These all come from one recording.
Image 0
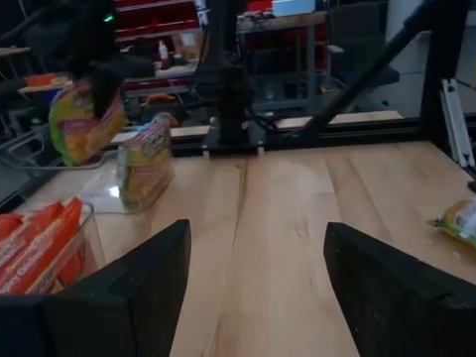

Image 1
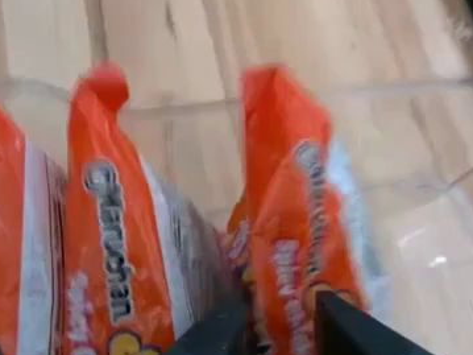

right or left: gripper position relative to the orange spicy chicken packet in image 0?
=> right
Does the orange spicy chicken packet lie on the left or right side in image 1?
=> right
